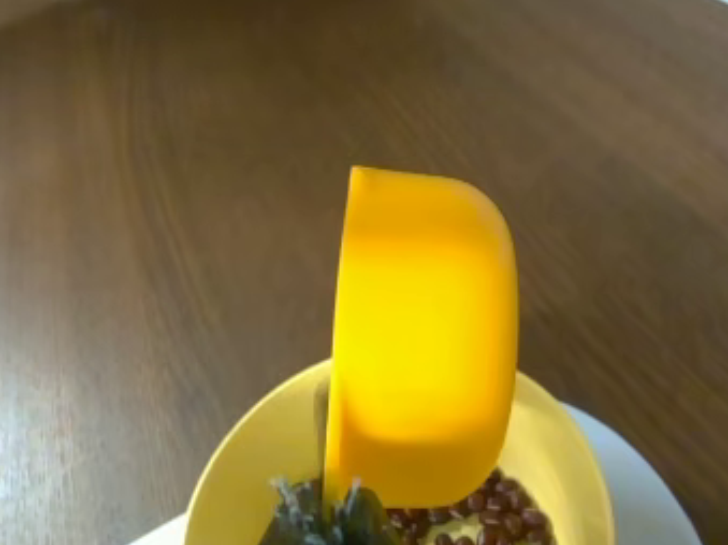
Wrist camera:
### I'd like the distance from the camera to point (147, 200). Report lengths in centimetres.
47.4 centimetres

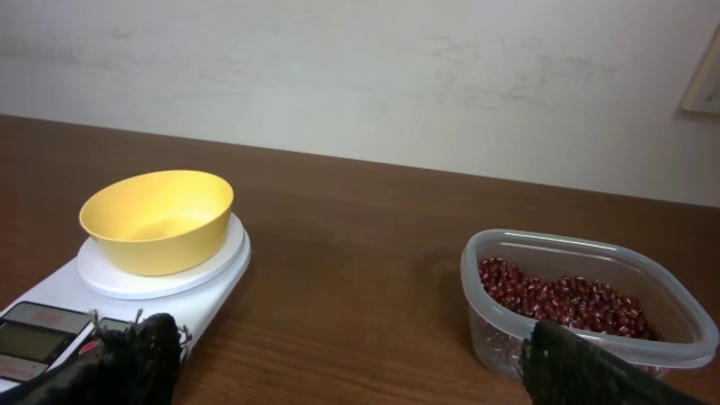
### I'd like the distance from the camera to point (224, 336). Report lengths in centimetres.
29.8 centimetres

